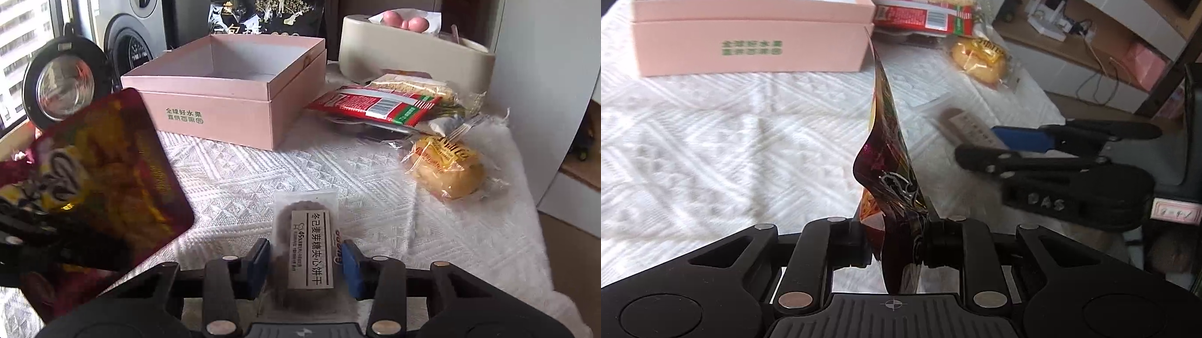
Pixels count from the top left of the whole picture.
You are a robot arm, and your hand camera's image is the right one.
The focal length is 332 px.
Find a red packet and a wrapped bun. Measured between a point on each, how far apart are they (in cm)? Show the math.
Red packet: at (922, 16), depth ≈ 33.7 cm
Wrapped bun: at (980, 54), depth ≈ 35.0 cm
Gap in the image plane ≈ 7.4 cm
Depth gap = 35.0 − 33.7 = 1.3 cm
Straight-line distance = √(gap in the image plane² + depth gap²) = √(7.4² + 1.3²) = 7.5 cm
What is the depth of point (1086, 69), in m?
1.569
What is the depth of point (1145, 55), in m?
1.733
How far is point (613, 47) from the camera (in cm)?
21.5
